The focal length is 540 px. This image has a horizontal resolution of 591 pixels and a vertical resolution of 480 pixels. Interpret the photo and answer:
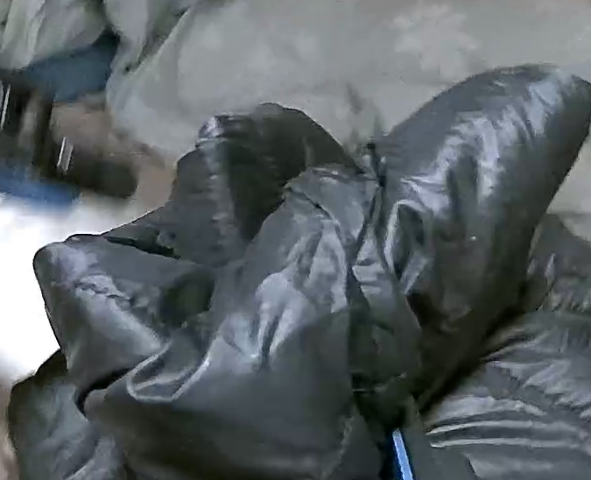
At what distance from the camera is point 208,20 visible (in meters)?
0.67

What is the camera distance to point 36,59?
0.59m

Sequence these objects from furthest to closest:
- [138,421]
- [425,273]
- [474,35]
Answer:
[474,35] → [425,273] → [138,421]

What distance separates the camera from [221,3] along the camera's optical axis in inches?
26.88

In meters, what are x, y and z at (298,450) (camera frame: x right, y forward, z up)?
(0.000, 0.083, -0.034)

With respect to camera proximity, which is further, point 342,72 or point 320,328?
point 342,72

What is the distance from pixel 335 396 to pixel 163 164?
499 millimetres

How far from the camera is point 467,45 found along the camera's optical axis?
22.72 inches

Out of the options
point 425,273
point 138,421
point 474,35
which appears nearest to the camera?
point 138,421

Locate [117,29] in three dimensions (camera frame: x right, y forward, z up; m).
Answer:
(-0.234, 0.646, 0.278)

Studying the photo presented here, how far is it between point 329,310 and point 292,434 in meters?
0.02

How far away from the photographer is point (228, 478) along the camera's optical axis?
0.269 feet

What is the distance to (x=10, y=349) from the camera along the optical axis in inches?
10.43

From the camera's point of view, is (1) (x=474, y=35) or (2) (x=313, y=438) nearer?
(2) (x=313, y=438)

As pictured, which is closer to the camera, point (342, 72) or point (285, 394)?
point (285, 394)

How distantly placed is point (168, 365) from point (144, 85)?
0.60 meters

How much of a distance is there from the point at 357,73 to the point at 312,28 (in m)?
0.11

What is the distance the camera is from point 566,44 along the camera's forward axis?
550mm

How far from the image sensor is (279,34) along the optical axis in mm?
637

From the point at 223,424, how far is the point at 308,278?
0.03 m

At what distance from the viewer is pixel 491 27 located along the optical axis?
0.57 metres

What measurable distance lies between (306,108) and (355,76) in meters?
0.07

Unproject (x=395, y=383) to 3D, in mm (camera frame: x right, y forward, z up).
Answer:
(19, 101, -28)
